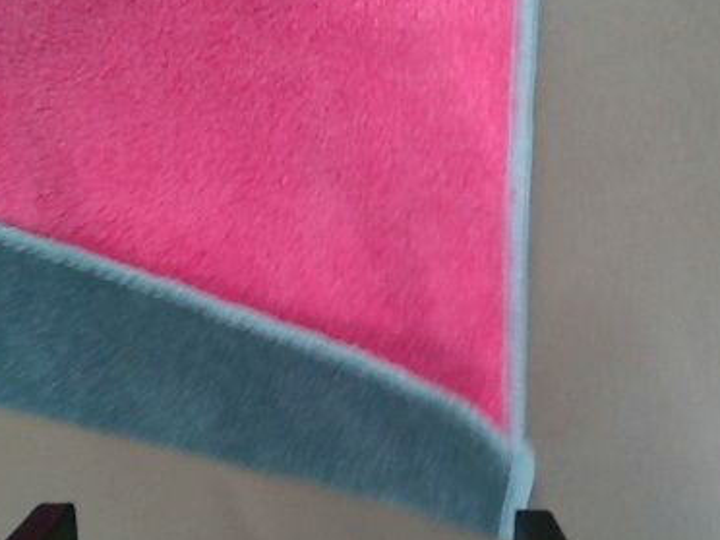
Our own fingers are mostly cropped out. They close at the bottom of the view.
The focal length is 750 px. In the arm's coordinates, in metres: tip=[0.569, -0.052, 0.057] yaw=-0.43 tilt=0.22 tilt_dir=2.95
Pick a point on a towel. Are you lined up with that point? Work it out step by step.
Towel: pixel (163, 165)
Going straight down, the gripper lands at: (353, 428)
Error right in the picture ≈ -0.056 m
Error up in the picture ≈ 0.077 m
Picture right, in the arm's axes = (cos(yaw), sin(yaw)) = (cos(-0.43), sin(-0.43)) = (0.909, -0.417)
Picture up, in the arm's axes = (-sin(yaw), cos(yaw)) = (0.417, 0.909)
Move = error right × picture right + error up × picture up = -0.056 × (0.909, -0.417) + 0.077 × (0.417, 0.909) = (-0.019, 0.093) m
New position = tip + move = (0.569, -0.052) + (-0.019, 0.093) = (0.550, 0.041) m
Distance to move = √((-0.019)² + 0.093²) = 0.095 m
Lined up (within 0.02 m)? 0.095 ≥ 0.02, so no
